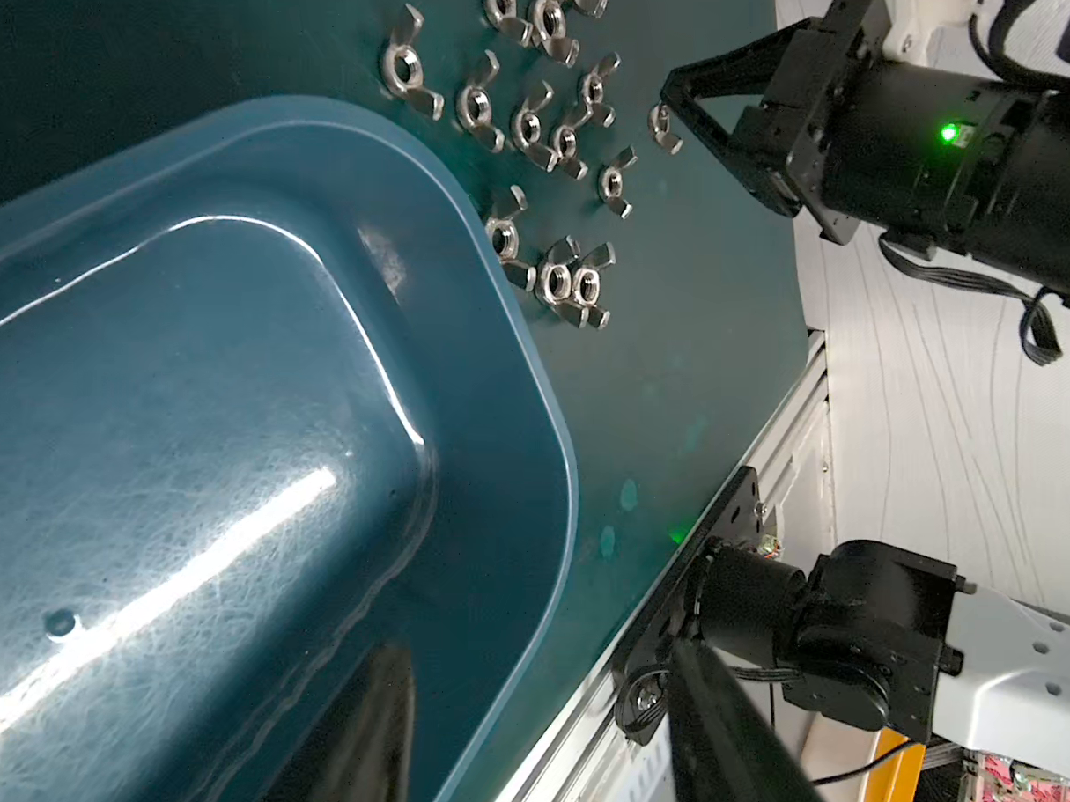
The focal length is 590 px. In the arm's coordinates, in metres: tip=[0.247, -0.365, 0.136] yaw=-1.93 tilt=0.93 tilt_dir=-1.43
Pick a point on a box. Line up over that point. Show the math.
Box: pixel (529, 399)
Going straight down, the gripper lands at: (232, 510)
Error right in the image ~ 0.067 m
Error up in the image ~ 0.028 m
Image right, in the arm's axes = (cos(yaw), sin(yaw)) = (cos(-1.93), sin(-1.93)) = (-0.352, -0.936)
Image up, in the arm's axes = (-sin(yaw), cos(yaw)) = (0.936, -0.352)
Move = error right * image right + error up * image up = 0.067 * (-0.352, -0.936) + 0.028 * (0.936, -0.352) = (0.003, -0.073) m
Goal = tip + move = (0.247, -0.365) + (0.003, -0.073) = (0.250, -0.438) m
Length of the move = sqrt(0.003**2 + (-0.073)**2) = 0.073 m
Already lined up (within 0.02 m)? 0.073 >= 0.02, so no
